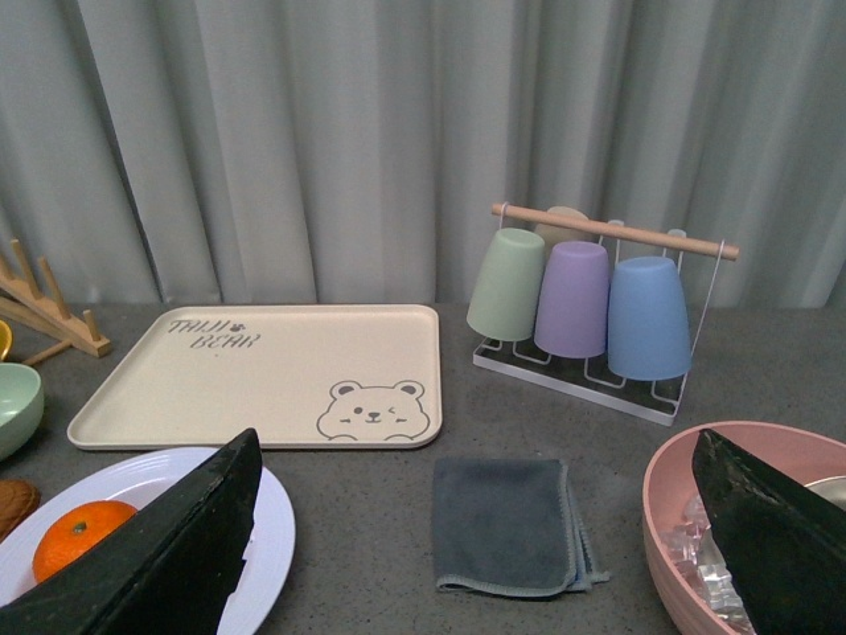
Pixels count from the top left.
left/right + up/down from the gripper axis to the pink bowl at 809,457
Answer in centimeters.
28.1 cm right / 21.3 cm down
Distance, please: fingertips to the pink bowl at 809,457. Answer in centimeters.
41.2 cm
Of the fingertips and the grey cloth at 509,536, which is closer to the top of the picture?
the fingertips
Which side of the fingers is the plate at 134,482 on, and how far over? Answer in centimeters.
25.4 cm left
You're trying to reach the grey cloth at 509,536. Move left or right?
right
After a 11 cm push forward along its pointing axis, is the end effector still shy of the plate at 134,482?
yep
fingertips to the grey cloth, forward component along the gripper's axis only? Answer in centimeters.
20.4 cm
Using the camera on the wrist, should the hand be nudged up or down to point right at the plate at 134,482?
down
